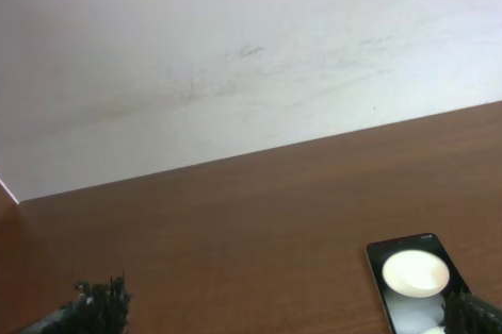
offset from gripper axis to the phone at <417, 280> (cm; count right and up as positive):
(+10.8, -13.4)
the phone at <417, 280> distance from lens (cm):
30.1
